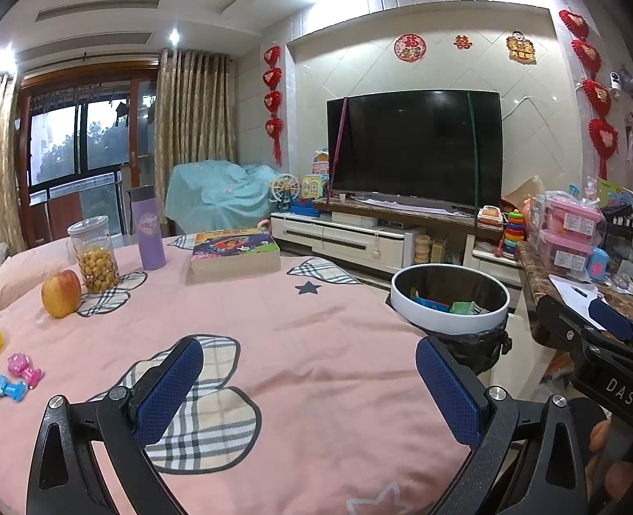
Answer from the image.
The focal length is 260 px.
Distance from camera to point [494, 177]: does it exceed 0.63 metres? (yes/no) yes
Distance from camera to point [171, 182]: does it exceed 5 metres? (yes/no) no
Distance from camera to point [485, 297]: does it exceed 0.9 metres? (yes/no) no
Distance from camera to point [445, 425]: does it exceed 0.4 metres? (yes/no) no
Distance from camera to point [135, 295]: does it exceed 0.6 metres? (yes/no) no
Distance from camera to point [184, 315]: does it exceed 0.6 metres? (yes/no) no
